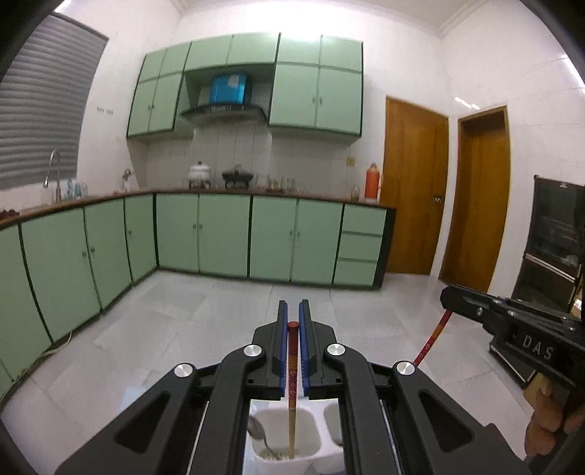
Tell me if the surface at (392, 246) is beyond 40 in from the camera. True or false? True
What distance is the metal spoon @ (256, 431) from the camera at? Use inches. It's 6.8 in away.
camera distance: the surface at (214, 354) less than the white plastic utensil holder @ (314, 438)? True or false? False
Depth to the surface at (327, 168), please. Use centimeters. The camera is 216.3 cm from the surface at (327, 168).
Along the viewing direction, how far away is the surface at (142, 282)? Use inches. 64.7 in, roughly.
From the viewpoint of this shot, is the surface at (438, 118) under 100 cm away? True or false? False
